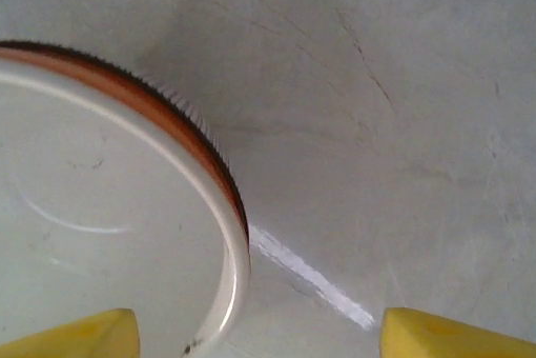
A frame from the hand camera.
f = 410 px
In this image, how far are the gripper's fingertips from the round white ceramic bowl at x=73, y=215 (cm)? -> 9
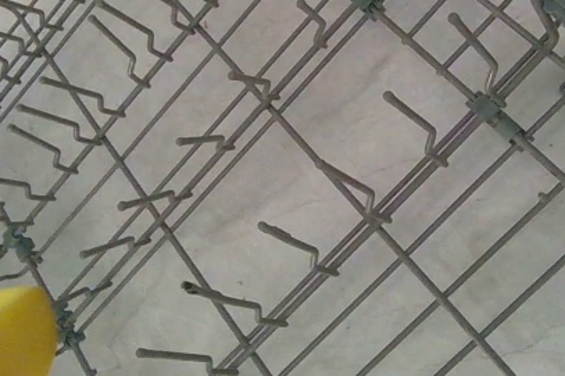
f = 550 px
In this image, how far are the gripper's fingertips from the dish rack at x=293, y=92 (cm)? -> 29
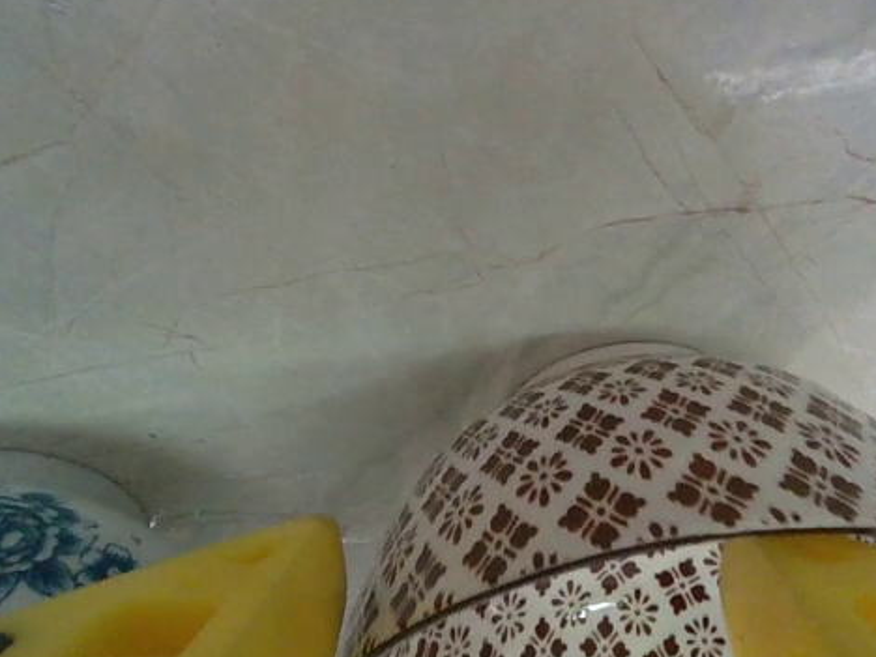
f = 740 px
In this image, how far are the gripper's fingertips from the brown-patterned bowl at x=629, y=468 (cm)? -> 2
